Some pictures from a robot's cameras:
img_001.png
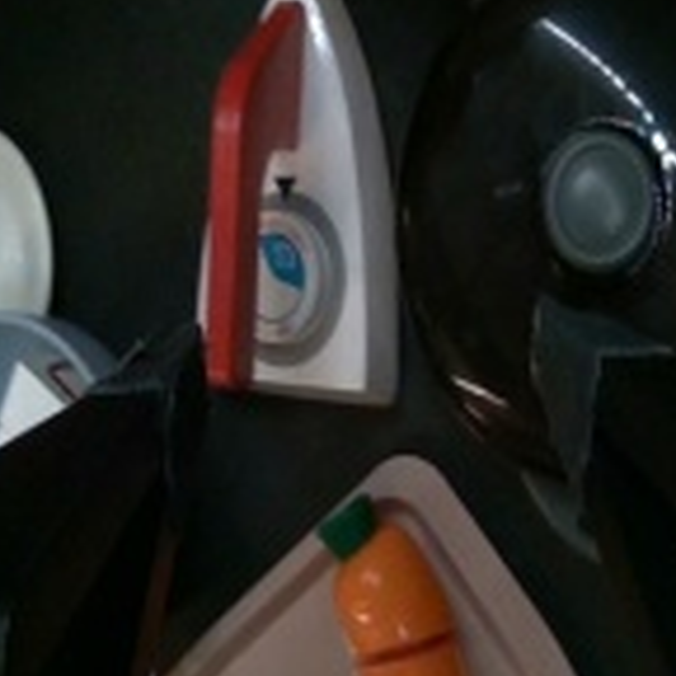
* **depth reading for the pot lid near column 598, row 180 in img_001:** 17.0 centimetres
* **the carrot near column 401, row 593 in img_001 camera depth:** 24.8 centimetres
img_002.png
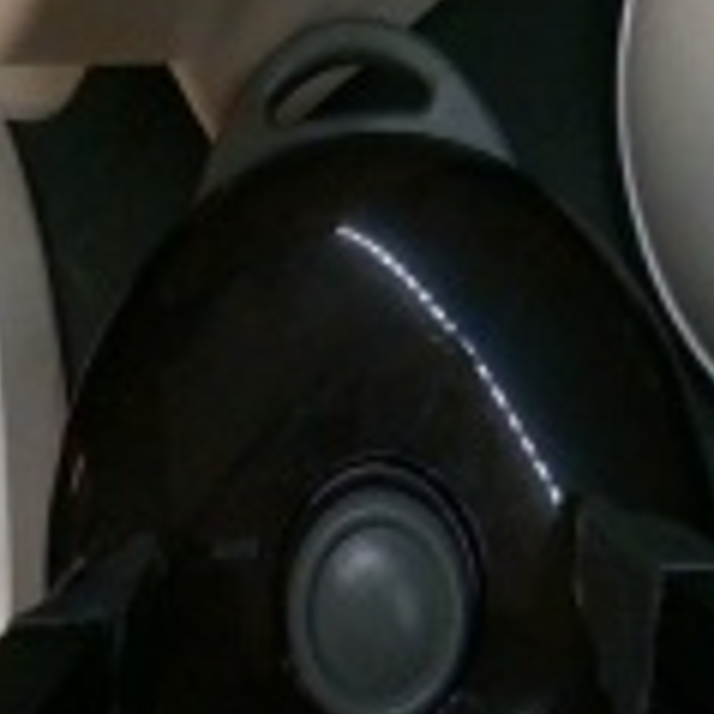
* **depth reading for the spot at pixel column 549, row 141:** 20.7 centimetres
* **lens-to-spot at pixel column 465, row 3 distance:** 20.9 centimetres
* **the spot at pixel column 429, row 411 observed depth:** 13.6 centimetres
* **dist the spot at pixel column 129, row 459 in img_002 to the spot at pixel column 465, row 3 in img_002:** 11.3 centimetres
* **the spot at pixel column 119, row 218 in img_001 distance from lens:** 30.6 centimetres
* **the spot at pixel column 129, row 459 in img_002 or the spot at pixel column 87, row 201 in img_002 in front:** The spot at pixel column 129, row 459 in img_002
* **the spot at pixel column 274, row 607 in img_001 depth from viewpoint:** 28.0 centimetres
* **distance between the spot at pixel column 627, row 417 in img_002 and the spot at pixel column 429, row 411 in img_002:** 3.0 centimetres
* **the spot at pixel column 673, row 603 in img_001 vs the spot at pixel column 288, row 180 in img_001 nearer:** The spot at pixel column 673, row 603 in img_001
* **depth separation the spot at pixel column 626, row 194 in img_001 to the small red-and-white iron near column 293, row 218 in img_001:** 8.2 centimetres
